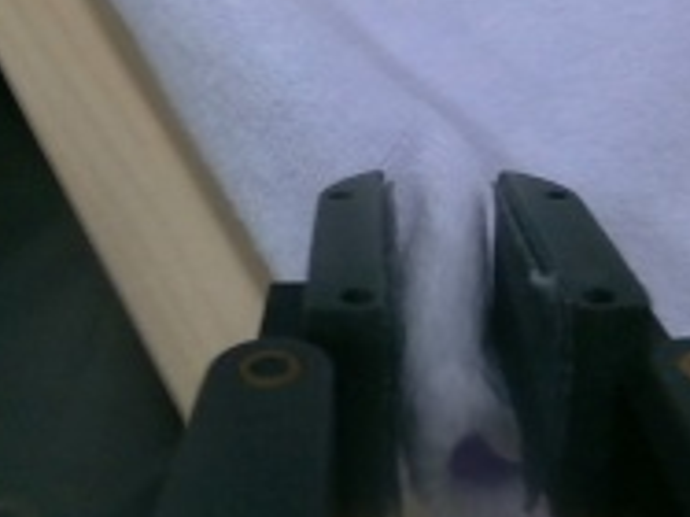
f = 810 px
I need to know if the surface at (97, 160) is closer than 31 cm to the camera.
1: Yes
2: No
1
What is the distance between the camera and the surface at (603, 330)?
1: 7.6 cm
2: 15.9 cm
3: 3.6 cm
4: 33.2 cm
1
I'd like to know the distance between the surface at (595, 422) and the surface at (153, 68).
1: 6.5 cm
2: 23.0 cm
3: 12.3 cm
4: 3.5 cm
3
From this vantage point, how far off is the surface at (595, 422)?
1: 7.9 cm
2: 17.0 cm
3: 3.6 cm
1
Out of the surface at (153, 68) and the surface at (101, 404), which one is the farther away?
1: the surface at (153, 68)
2: the surface at (101, 404)
2
